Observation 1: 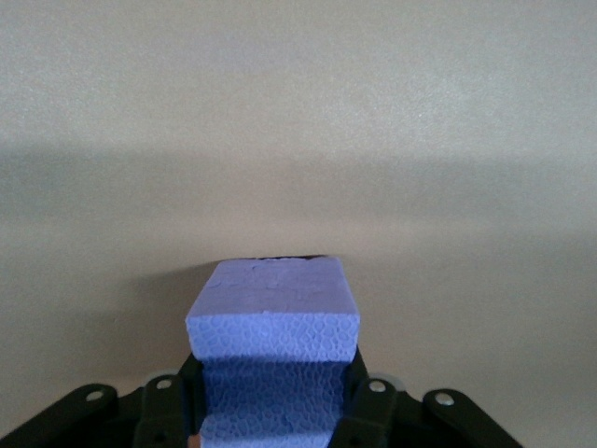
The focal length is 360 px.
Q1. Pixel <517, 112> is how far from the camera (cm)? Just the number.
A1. 18.2

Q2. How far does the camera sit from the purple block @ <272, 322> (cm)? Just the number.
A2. 12.2

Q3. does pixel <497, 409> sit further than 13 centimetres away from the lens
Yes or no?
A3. Yes.

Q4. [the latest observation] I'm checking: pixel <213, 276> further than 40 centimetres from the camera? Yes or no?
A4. No.

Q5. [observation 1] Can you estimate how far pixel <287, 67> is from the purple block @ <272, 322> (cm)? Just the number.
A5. 11.1

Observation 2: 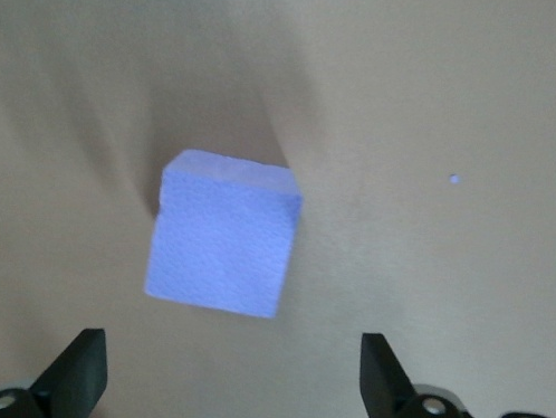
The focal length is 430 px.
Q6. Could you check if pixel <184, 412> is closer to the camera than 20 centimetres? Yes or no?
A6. No.

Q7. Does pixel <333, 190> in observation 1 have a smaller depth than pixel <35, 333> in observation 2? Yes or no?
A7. Yes.

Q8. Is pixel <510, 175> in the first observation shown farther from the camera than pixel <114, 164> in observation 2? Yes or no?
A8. No.

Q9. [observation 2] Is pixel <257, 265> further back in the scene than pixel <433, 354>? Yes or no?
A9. No.

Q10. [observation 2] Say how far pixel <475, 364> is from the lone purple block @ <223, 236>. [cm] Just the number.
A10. 19.8

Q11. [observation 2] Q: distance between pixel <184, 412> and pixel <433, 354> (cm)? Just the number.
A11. 16.4

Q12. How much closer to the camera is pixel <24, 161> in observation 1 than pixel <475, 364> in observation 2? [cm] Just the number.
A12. 12.9

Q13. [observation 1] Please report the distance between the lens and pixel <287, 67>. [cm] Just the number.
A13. 16.1

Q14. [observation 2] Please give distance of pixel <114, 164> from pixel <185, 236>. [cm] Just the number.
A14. 7.8

